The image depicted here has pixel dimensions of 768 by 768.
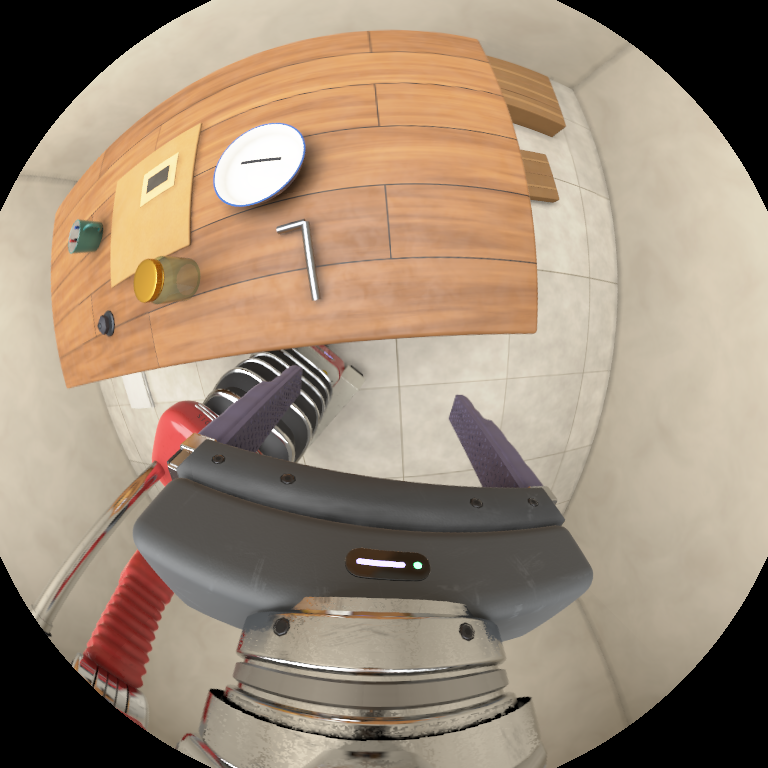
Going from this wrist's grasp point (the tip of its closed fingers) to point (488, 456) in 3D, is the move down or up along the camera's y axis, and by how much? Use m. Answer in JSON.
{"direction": "down", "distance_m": 0.034}

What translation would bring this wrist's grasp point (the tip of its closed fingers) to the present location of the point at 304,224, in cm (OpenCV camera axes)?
(-12.7, -27.2, 14.1)

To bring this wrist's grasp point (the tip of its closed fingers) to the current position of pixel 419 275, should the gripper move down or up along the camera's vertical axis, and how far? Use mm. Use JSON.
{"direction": "up", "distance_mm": 190}

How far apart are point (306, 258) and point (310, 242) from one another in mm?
29

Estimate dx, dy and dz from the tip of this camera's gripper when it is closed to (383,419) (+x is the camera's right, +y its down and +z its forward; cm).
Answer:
(0.2, 18.3, 115.0)

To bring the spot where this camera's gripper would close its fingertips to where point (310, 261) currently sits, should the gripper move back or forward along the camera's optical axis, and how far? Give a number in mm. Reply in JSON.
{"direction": "forward", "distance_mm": 164}

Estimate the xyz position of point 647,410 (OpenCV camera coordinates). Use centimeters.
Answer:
(158.5, 15.9, 92.6)

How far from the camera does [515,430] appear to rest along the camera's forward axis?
139.7 cm

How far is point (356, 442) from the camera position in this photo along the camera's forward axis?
4.616 ft

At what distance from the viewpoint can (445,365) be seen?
1258 mm

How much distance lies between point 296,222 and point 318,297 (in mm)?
140

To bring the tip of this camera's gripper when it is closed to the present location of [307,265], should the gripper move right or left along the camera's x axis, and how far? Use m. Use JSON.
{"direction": "left", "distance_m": 0.121}

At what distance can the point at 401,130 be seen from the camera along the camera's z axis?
296 mm

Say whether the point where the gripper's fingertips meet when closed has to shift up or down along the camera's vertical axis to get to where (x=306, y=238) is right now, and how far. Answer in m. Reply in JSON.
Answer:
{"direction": "up", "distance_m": 0.248}

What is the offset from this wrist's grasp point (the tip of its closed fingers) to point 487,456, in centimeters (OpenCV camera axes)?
(6.5, 3.4, -7.3)

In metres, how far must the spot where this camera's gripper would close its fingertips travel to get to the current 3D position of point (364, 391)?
1.10

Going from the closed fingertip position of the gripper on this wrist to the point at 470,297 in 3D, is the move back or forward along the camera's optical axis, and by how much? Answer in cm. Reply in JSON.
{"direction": "forward", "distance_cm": 20.0}

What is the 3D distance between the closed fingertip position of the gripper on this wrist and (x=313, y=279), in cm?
27.4

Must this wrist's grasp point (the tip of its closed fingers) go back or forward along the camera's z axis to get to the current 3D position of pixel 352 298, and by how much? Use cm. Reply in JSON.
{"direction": "forward", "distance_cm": 20.1}
